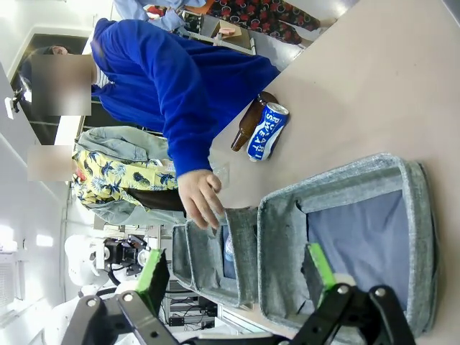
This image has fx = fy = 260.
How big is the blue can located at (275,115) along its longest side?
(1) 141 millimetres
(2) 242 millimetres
1
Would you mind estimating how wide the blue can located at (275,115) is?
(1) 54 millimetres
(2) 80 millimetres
1
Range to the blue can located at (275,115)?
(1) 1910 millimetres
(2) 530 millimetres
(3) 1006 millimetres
2
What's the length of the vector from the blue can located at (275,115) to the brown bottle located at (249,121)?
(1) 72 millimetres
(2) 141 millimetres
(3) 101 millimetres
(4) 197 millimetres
3
